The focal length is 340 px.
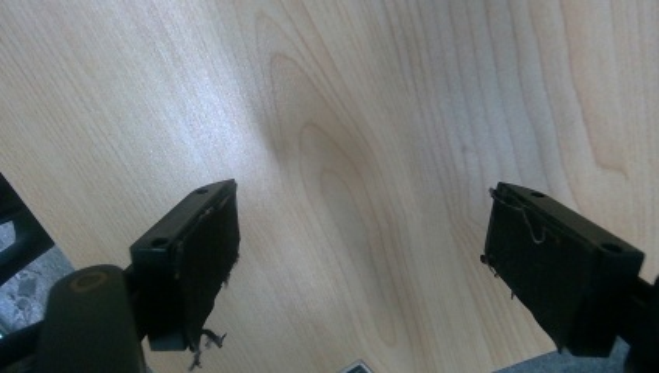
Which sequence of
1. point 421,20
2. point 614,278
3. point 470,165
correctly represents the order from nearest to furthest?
point 614,278 < point 421,20 < point 470,165

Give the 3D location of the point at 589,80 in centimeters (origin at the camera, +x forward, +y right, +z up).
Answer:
(14.3, 11.1, 4.5)

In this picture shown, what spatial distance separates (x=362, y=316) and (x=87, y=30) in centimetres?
17.2

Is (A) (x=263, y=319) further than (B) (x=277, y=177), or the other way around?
(A) (x=263, y=319)

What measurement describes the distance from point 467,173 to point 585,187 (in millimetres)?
59

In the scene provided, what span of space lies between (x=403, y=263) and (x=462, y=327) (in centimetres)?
5.4

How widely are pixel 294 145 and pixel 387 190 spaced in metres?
0.05

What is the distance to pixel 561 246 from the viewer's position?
72 mm

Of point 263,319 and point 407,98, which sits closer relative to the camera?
point 407,98

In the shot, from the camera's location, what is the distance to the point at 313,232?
0.16 metres

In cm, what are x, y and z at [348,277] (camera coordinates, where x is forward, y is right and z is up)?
(16.6, 1.0, -4.5)

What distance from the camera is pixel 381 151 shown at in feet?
0.48

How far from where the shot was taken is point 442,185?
0.506 ft

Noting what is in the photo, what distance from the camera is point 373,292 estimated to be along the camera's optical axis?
17.0cm

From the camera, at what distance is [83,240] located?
0.496 ft

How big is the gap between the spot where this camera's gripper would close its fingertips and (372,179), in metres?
0.04

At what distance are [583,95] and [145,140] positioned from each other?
0.19m

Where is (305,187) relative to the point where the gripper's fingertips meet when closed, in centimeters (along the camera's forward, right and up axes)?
(3.8, -1.9, 0.6)

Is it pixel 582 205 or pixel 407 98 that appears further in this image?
pixel 582 205

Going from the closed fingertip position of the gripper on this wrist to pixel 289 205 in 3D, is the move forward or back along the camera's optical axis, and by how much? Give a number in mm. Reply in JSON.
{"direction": "forward", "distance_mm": 40}

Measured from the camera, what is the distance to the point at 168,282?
0.07m

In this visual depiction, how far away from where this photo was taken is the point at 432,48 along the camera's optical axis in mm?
135

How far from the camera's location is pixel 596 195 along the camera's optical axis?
161mm

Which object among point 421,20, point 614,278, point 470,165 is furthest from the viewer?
point 470,165

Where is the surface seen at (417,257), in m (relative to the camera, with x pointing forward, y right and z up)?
(0.165, 0.043, -0.035)

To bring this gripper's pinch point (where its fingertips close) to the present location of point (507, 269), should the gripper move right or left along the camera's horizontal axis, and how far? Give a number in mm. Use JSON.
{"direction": "right", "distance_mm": 39}

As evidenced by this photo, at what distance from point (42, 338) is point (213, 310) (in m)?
0.12
